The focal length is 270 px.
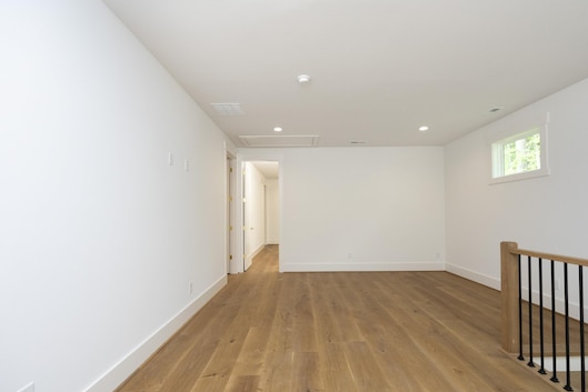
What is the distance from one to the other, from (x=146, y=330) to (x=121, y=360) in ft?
1.01

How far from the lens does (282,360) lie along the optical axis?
206 centimetres

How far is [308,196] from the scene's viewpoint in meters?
5.37

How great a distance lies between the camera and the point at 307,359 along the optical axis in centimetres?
206

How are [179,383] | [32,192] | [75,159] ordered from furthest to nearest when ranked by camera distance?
1. [179,383]
2. [75,159]
3. [32,192]

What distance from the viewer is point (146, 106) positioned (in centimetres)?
224

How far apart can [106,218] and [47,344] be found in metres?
0.72

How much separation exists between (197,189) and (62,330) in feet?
6.53

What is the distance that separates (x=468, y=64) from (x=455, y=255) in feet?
12.1

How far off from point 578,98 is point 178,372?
451 centimetres

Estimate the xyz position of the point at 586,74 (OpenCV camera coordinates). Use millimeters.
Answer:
(2850, -1173, 2610)

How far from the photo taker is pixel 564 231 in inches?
114

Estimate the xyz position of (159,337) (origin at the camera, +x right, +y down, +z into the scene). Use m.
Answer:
(-1.14, 1.20, 2.28)

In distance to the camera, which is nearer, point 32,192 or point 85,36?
point 32,192

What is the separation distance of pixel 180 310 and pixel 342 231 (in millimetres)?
3403

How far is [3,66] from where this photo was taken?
3.86ft

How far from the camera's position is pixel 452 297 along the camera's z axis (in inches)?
141

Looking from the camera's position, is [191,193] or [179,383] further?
[191,193]

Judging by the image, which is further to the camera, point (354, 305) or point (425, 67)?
point (354, 305)

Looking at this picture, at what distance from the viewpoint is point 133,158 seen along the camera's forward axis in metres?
2.04

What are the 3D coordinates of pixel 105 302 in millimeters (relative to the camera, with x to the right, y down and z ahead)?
(-1173, 668, 1692)

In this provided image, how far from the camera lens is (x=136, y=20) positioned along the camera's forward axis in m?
1.94

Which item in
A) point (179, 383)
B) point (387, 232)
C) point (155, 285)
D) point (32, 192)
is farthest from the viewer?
point (387, 232)
